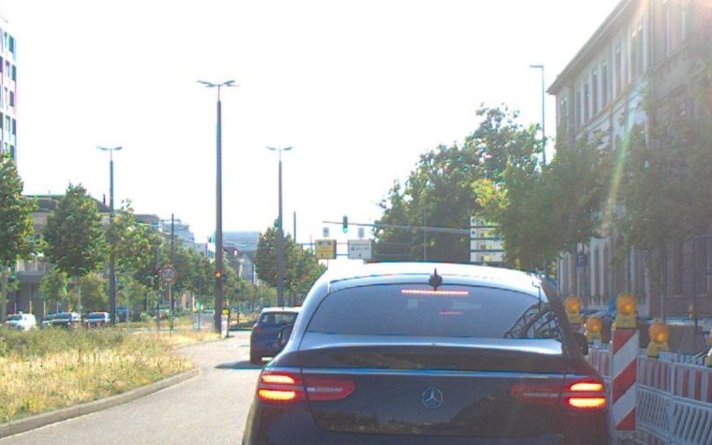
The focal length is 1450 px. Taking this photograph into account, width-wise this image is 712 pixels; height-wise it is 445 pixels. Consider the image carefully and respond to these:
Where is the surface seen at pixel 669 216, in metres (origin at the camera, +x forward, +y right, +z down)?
(31.83, 6.95, -0.15)

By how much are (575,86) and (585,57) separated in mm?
5659

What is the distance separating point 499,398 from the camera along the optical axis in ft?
22.9

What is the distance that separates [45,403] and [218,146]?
55769mm

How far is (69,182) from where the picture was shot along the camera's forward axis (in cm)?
5124

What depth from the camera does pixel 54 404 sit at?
791 inches

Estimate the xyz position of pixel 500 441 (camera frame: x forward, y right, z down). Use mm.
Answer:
(6928, 695, 1008)

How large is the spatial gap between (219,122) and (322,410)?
6826 cm

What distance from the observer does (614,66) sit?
192 feet

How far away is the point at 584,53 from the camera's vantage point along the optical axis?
206 feet

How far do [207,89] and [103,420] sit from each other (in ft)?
189

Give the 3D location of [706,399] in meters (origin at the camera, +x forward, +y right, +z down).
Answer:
(12.44, 3.06, 1.47)

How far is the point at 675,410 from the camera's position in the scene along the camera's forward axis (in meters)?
13.4

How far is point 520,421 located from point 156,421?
12457mm

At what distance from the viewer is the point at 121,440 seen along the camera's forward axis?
16.1 meters

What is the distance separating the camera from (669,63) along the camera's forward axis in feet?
157

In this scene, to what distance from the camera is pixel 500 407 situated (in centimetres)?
694
